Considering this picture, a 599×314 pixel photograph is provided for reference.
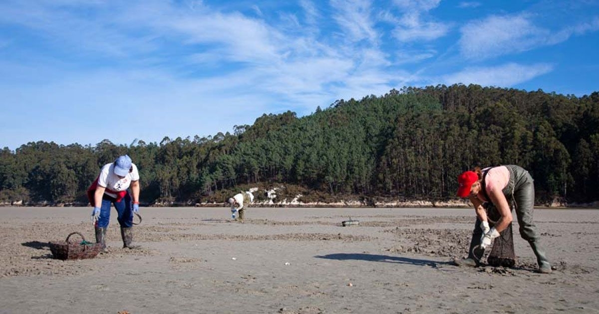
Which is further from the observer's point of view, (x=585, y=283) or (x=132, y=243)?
(x=132, y=243)

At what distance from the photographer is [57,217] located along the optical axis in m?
34.2

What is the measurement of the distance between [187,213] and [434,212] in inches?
905

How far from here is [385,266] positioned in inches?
375

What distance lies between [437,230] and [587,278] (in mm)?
11581

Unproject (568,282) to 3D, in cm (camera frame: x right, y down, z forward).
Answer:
(434, 203, 761)

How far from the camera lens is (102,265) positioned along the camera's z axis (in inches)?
380

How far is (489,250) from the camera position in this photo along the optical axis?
11.2 meters

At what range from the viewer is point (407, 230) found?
19500mm

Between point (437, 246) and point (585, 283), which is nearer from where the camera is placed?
point (585, 283)

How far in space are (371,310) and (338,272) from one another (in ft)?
9.58

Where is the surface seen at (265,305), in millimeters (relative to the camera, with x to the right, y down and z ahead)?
(-446, 1961, 6250)

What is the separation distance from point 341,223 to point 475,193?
16.2 meters

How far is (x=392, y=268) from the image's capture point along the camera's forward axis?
30.5ft

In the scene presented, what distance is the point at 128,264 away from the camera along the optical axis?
9.73 meters

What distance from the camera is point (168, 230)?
64.1 feet

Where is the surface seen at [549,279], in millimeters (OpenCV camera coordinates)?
(4208, 2052, 7930)

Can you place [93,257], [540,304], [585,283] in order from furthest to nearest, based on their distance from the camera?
[93,257], [585,283], [540,304]

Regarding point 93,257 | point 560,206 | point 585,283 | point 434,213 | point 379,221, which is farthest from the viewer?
point 560,206

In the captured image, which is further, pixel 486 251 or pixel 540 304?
pixel 486 251

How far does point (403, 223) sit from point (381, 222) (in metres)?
1.31

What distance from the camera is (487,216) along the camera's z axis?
9.01 metres

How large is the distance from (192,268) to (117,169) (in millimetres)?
3214
